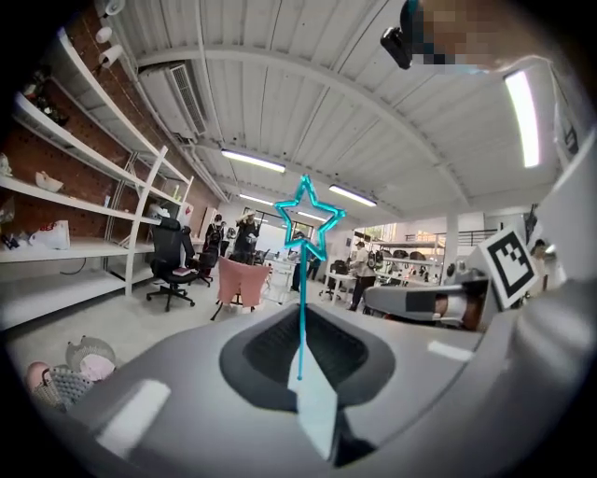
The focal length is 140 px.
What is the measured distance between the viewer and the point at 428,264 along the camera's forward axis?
2284mm

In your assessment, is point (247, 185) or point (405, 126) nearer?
point (405, 126)

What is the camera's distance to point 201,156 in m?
2.915

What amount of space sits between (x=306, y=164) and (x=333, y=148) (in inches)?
30.39

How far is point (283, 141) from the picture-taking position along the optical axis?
2.173 meters

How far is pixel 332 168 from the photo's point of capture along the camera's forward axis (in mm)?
2670

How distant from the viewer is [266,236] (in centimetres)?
487.3

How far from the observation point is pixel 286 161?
2710 millimetres

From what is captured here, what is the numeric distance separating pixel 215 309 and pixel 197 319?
38.9 centimetres

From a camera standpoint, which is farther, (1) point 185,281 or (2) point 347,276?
(2) point 347,276

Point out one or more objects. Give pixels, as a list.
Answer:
- star stick [303, 309]

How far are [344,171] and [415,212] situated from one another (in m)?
2.382

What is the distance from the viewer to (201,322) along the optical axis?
1.341 meters

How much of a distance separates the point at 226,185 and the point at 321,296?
4.697 metres

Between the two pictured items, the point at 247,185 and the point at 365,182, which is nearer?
the point at 365,182

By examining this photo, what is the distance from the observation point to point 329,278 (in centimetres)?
398.8

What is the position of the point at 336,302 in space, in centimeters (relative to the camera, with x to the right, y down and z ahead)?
(102.6, 179.2, 376.5)

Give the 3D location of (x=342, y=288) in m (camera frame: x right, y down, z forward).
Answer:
(1.468, 1.686, 4.621)
